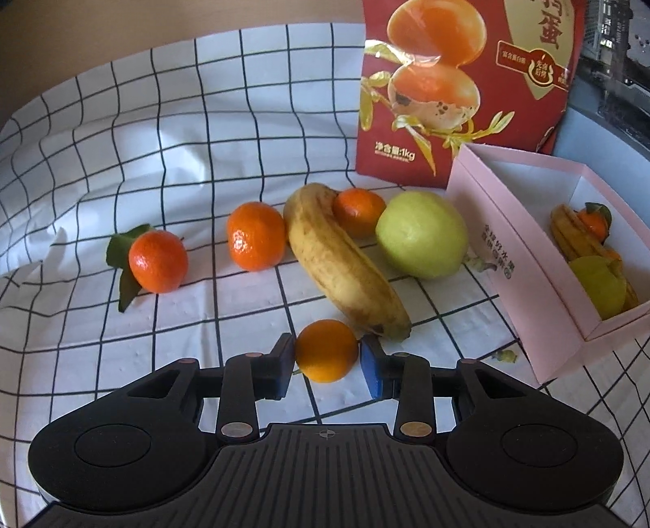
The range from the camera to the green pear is 0.18 metres.
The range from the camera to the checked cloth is 0.24 metres.
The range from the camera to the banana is 0.18 metres.
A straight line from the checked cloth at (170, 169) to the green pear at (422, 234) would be 0.22 metres long.
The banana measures 0.04 metres across.
